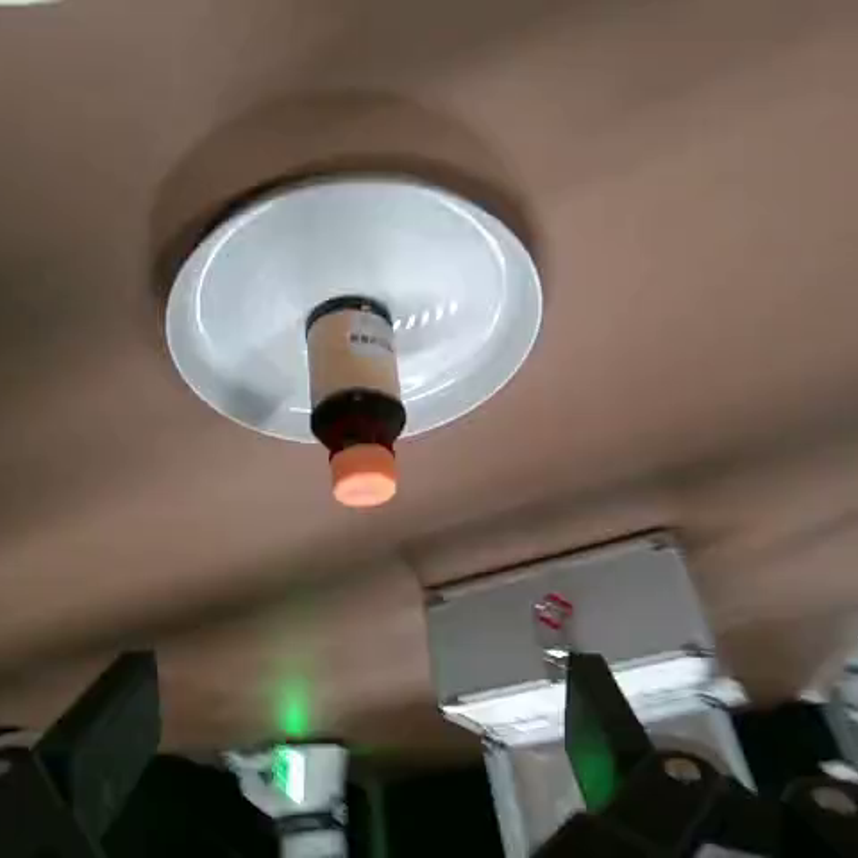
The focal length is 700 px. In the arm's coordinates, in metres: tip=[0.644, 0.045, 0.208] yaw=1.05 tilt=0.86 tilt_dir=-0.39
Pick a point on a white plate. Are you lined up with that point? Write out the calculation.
White plate: at (410, 245)
Where the gripper would land if lowered vertically: (305, 132)
Error right in the image ≈ 0.040 m
Error up in the image ≈ -0.057 m
Image right, in the arm's axes = (cos(yaw), sin(yaw)) = (cos(1.05), sin(1.05)) = (0.498, 0.867)
Image up, in the arm's axes = (-sin(yaw), cos(yaw)) = (-0.867, 0.498)
Move = error right × image right + error up × image up = 0.040 × (0.498, 0.867) + (-0.057) × (-0.867, 0.498) = (0.069, 0.006) m
Target = tip + move = (0.644, 0.045) + (0.069, 0.006) = (0.713, 0.051) m
Length of the move = √(0.069² + 0.006²) = 0.069 m
Lined up (within 0.02 m)? 0.069 ≥ 0.02, so no
